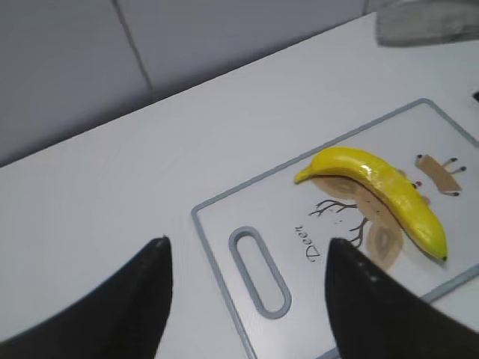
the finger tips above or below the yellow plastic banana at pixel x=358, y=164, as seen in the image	below
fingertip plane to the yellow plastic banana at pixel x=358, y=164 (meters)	0.313
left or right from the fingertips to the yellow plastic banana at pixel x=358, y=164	right
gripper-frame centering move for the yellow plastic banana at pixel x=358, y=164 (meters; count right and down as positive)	(0.136, 0.077)
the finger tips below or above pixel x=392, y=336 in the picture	above
